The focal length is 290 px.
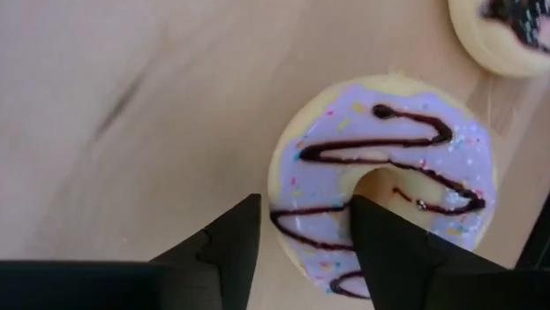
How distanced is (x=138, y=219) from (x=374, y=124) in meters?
0.09

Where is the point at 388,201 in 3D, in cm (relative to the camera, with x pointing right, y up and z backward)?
(4.2, -1.7, -10.4)

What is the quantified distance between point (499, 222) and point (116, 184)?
216 millimetres

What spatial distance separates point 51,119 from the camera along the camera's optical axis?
100 mm

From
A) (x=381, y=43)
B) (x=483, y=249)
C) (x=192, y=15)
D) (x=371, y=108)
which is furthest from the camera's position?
(x=483, y=249)

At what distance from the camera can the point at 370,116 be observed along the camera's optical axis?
87mm

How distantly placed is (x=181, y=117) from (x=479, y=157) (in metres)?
0.11

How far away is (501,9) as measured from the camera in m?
0.12

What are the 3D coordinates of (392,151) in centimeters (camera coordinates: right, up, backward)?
(3.7, 0.1, -8.9)

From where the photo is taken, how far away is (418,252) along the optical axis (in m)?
0.06

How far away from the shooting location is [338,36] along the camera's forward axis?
130mm

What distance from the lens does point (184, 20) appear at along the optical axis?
110mm

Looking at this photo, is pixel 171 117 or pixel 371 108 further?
pixel 171 117

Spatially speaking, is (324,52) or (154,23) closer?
(154,23)

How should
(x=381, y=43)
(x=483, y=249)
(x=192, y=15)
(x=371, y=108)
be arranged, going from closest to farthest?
(x=371, y=108) → (x=192, y=15) → (x=381, y=43) → (x=483, y=249)

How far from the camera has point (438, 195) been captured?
9.4 cm

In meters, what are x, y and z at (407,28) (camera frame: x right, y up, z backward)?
(0.066, 0.063, -0.141)

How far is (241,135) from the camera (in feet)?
0.40

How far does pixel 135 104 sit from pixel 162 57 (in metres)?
0.02

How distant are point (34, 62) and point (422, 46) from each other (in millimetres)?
166

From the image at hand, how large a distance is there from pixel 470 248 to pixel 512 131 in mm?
117

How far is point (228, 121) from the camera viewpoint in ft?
0.39

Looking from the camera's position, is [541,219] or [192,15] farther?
[541,219]
